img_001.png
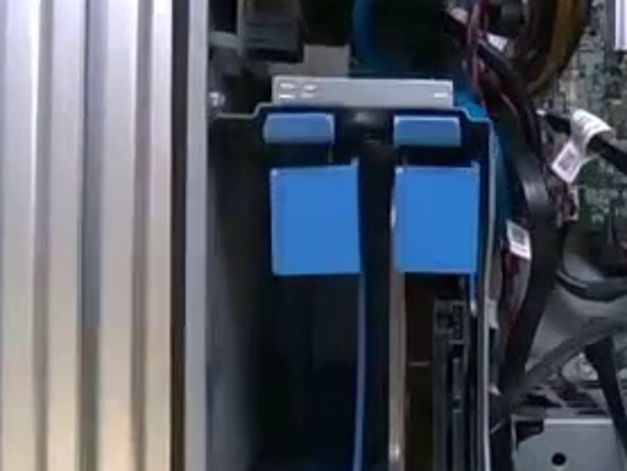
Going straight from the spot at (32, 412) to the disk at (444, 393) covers 22.0 centimetres.
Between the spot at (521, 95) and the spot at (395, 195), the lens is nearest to the spot at (395, 195).
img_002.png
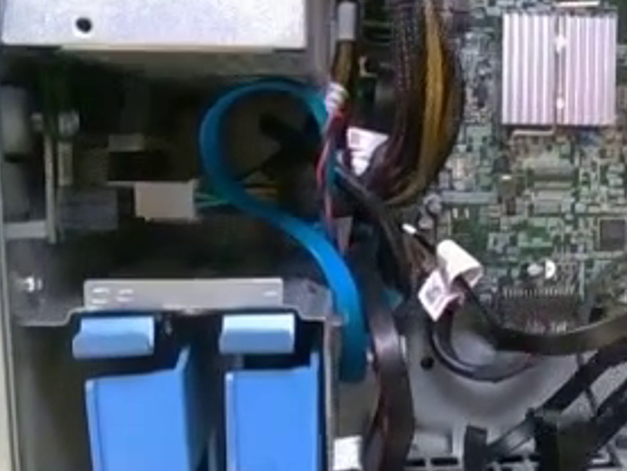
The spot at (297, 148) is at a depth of 27.5 centimetres.
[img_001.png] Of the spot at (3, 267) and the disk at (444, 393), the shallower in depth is the disk at (444, 393).
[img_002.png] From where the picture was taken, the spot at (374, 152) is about 28.5 centimetres away.
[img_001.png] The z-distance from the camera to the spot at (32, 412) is 38.5 centimetres.
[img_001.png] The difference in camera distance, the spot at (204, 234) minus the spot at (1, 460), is -17.6 centimetres.
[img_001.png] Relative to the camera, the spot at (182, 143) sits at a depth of 21.1 centimetres.
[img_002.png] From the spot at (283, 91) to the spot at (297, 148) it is 2.1 centimetres.
